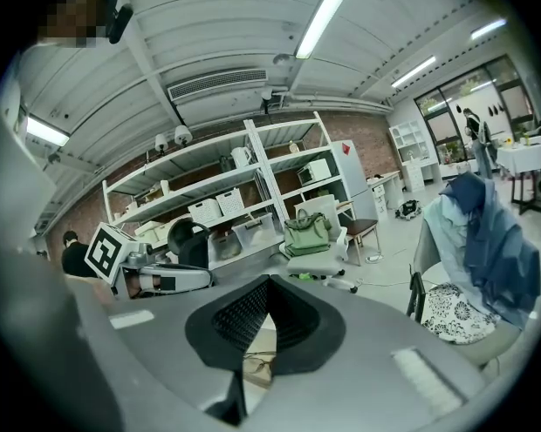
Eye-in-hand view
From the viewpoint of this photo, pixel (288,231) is 133.8 cm away.
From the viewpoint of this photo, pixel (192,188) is 121.0 cm away.
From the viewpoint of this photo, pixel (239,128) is 191.4 cm away.
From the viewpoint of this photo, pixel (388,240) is 138.1 cm away.
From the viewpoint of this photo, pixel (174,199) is 129.4 cm away.
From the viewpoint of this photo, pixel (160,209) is 143.3 cm away.
